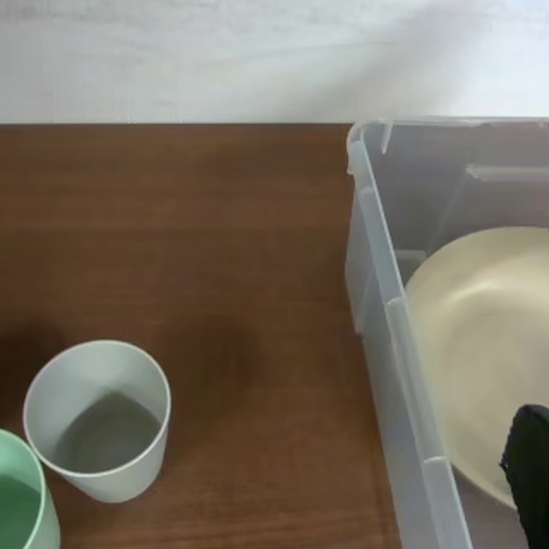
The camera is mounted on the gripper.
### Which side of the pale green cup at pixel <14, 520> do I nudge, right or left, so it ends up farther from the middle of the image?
Right.

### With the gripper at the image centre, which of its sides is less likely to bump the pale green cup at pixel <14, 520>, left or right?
Right.

